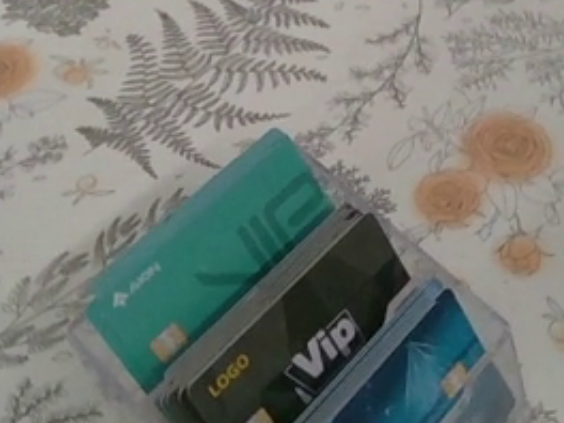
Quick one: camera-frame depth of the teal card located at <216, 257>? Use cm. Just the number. 28.2
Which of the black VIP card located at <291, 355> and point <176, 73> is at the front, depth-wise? black VIP card located at <291, 355>
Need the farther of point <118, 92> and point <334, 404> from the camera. point <118, 92>
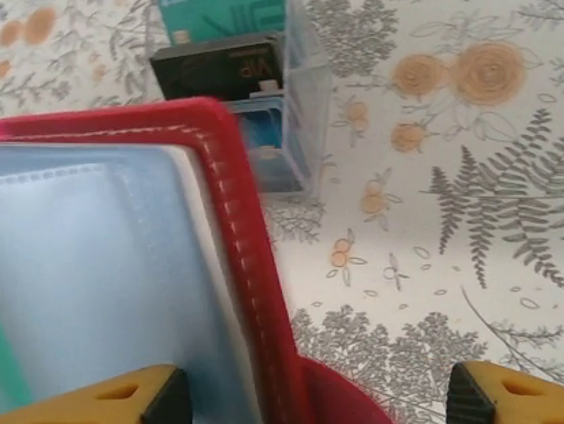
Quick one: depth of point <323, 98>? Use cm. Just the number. 33.5
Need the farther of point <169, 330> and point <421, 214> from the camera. point <421, 214>
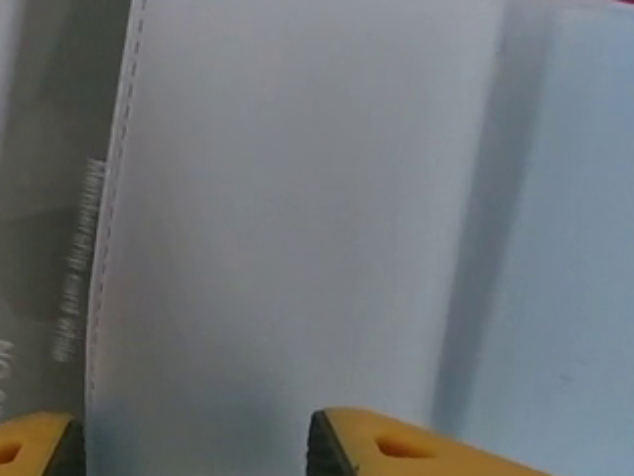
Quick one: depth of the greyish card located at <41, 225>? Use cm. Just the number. 11.0
